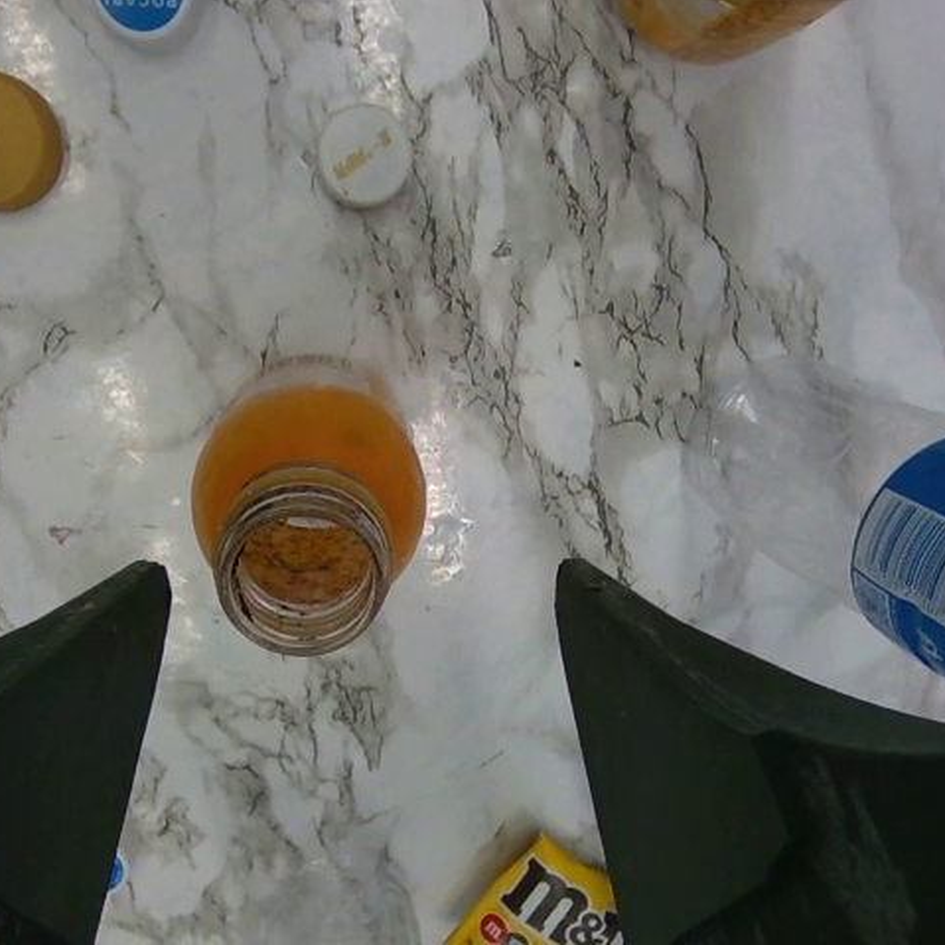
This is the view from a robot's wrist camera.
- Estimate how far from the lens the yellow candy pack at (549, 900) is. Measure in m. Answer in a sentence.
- Seen from the camera, the yellow candy pack at (549, 900) lies at a depth of 0.323 m.
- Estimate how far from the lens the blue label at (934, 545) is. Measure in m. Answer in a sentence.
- Seen from the camera, the blue label at (934, 545) lies at a depth of 0.170 m.
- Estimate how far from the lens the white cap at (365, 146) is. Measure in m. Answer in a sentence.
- Seen from the camera, the white cap at (365, 146) lies at a depth of 0.236 m.
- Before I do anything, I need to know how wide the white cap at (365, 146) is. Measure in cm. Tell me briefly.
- The white cap at (365, 146) is roughly 2.9 cm across.
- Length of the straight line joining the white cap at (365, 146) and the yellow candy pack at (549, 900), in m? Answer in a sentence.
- From the white cap at (365, 146) to the yellow candy pack at (549, 900) it is 0.301 m.
